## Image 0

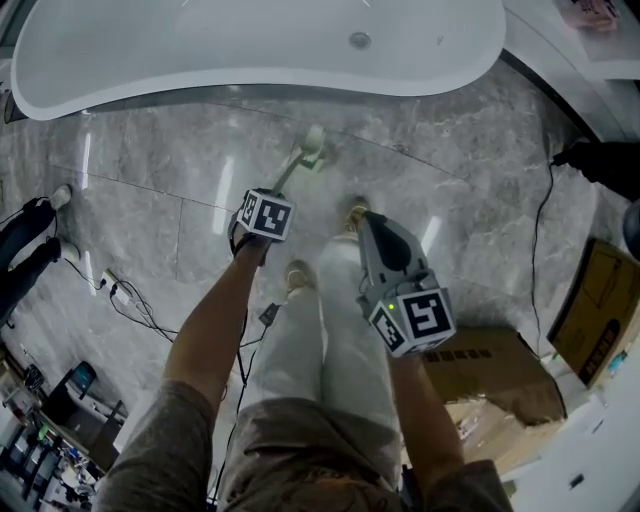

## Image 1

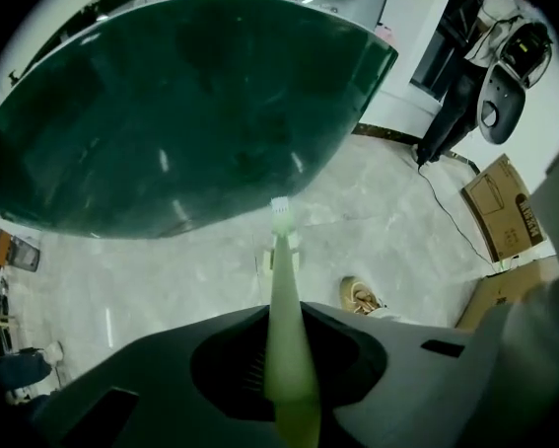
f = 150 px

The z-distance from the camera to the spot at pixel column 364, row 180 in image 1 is 66.9 cm.
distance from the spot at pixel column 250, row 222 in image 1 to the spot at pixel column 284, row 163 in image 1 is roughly 26.4 cm
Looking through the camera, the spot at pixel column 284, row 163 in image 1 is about 32.7 cm away.
